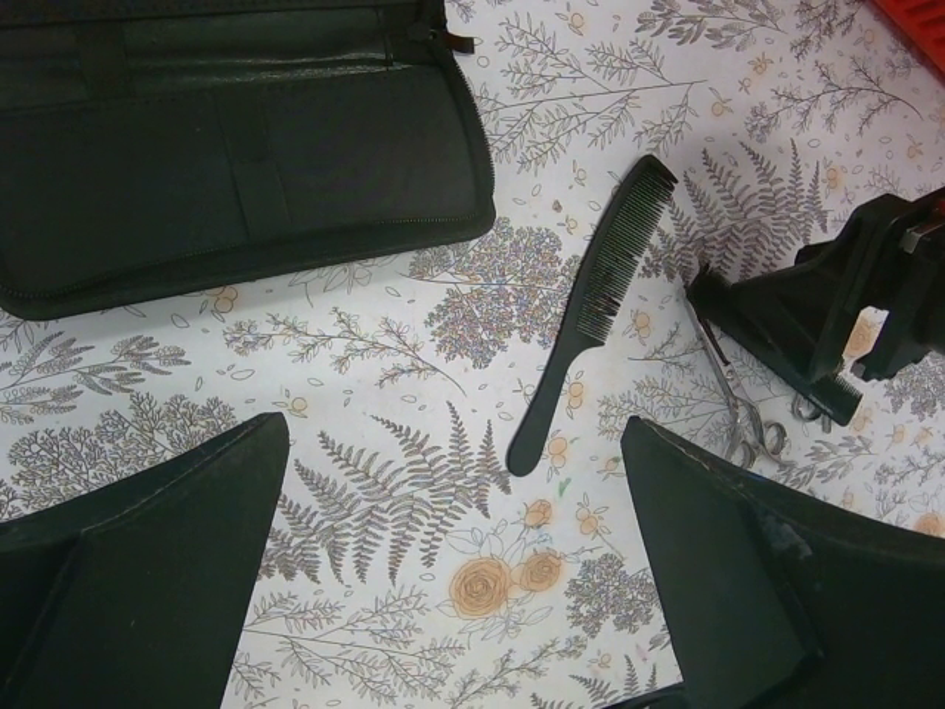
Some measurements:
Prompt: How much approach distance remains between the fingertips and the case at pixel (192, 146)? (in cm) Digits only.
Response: 15.3

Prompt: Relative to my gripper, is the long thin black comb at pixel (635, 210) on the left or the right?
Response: right

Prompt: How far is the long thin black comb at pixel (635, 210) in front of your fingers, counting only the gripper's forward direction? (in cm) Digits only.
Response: 20.8

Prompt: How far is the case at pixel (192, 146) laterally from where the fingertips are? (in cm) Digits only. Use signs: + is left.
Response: 11.9

